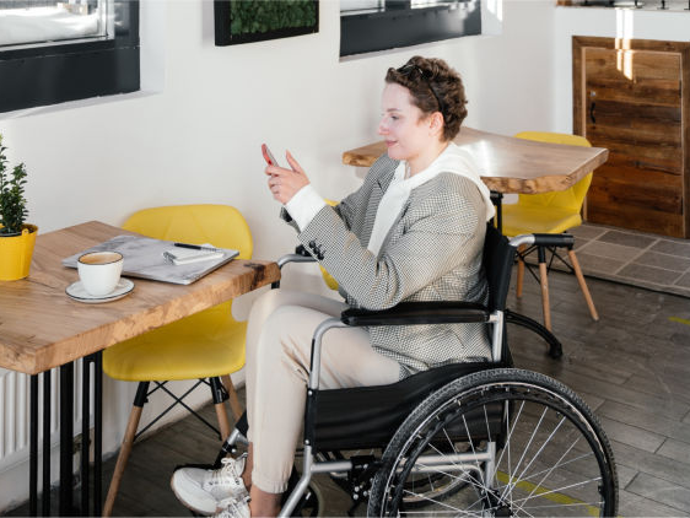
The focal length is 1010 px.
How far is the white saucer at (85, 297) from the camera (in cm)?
210.5
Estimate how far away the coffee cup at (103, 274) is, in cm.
208.8
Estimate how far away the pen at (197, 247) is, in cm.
239.3
